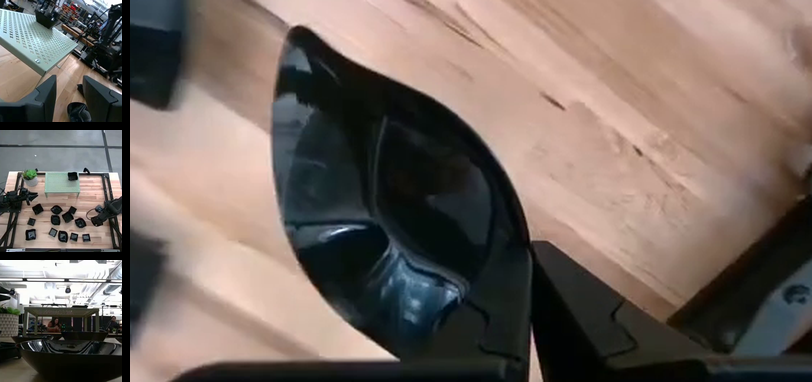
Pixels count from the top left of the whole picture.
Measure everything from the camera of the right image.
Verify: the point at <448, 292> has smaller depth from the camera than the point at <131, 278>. Yep.
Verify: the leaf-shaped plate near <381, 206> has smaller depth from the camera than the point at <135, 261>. Yep.
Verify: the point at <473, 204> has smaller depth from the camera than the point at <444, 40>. Yep.
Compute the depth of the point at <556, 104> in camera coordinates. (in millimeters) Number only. 181
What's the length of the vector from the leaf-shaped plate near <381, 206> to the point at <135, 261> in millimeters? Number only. 152
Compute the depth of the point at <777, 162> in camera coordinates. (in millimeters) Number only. 184
